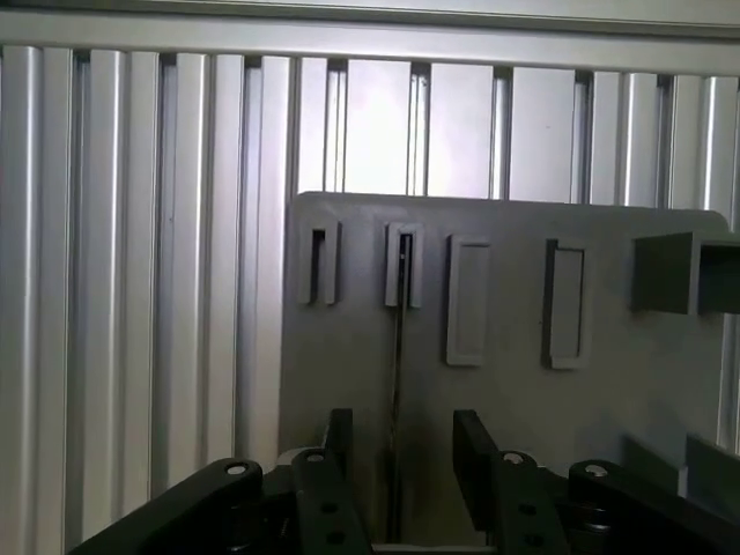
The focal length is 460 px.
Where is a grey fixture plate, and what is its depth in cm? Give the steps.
Pixel: (636, 375)
Opposite edges: (282, 364), (719, 383)
Size in the image = sqrt((719 - 282)**2 + (383 - 364)**2) = 437 px
Physical size ~ 20.8 cm
Distance from the camera = focal length * physical size / size in the image = 460 * 20.8 / 437 = 21.9 cm
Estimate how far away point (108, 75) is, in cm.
21.2
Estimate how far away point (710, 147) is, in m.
0.22
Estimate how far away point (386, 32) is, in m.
0.21
